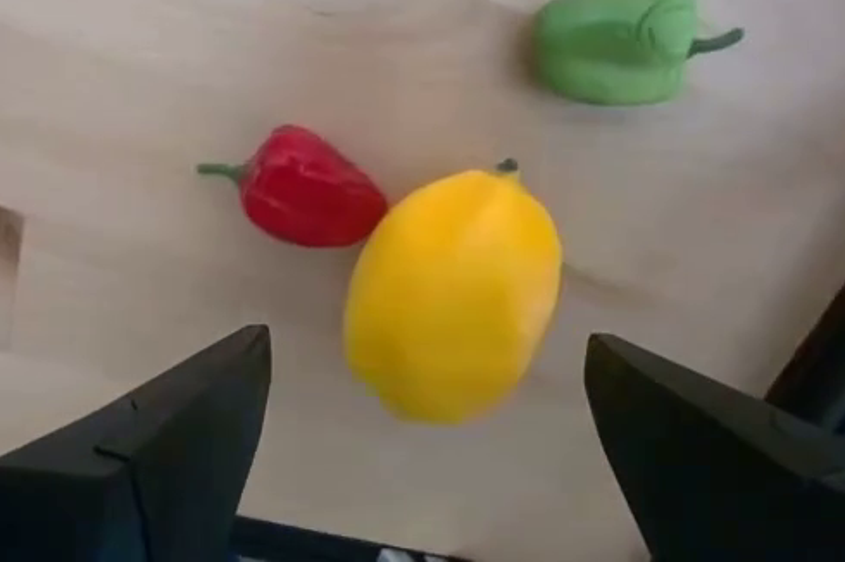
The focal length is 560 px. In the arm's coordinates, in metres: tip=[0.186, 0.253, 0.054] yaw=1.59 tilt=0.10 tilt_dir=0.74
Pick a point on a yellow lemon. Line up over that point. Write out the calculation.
Yellow lemon: at (452, 293)
Where the gripper would land: (428, 316)
Offset right in the picture: about 0.005 m
Offset up in the picture: about 0.005 m
Picture right, in the arm's axes = (cos(yaw), sin(yaw)) = (cos(1.59), sin(1.59)) = (-0.019, 1.000)
Picture up, in the arm's axes = (-sin(yaw), cos(yaw)) = (-1.000, -0.019)
Move = offset right * picture right + offset up * picture up = 0.005 * (-0.019, 1.000) + 0.005 * (-1.000, -0.019) = (-0.005, 0.005) m
Target = tip + move = (0.186, 0.253) + (-0.005, 0.005) = (0.181, 0.258) m
Length of the move = sqrt((-0.005)^2 + 0.005^2) = 0.007 m
Lined up before moving (within 0.02 m)? 0.007 < 0.02, so yes
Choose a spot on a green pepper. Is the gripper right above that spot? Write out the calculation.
Green pepper: at (619, 45)
Where the gripper would land: (428, 316)
Offset right in the picture: about 0.044 m
Offset up in the picture: about 0.053 m
Picture right, in the arm's axes = (cos(yaw), sin(yaw)) = (cos(1.59), sin(1.59)) = (-0.019, 1.000)
Picture up, in the arm's axes = (-sin(yaw), cos(yaw)) = (-1.000, -0.019)
Move = offset right * picture right + offset up * picture up = 0.044 * (-0.019, 1.000) + 0.053 * (-1.000, -0.019) = (-0.054, 0.043) m
Target = tip + move = (0.186, 0.253) + (-0.054, 0.043) = (0.132, 0.296) m
Length of the move = sqrt((-0.054)^2 + 0.043^2) = 0.069 m
Lined up (within 0.02 m)? 0.069 >= 0.02, so no
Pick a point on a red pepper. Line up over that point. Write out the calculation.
Red pepper: at (297, 188)
Where the gripper would land: (428, 316)
Offset right in the picture: about -0.029 m
Offset up in the picture: about 0.021 m
Picture right, in the arm's axes = (cos(yaw), sin(yaw)) = (cos(1.59), sin(1.59)) = (-0.019, 1.000)
Picture up, in the arm's axes = (-sin(yaw), cos(yaw)) = (-1.000, -0.019)
Move = offset right * picture right + offset up * picture up = -0.029 * (-0.019, 1.000) + 0.021 * (-1.000, -0.019) = (-0.020, -0.029) m
Target = tip + move = (0.186, 0.253) + (-0.020, -0.029) = (0.166, 0.224) m
Length of the move = sqrt((-0.020)^2 + (-0.029)^2) = 0.035 m
Lined up before moving (within 0.02 m)? 0.035 >= 0.02, so no
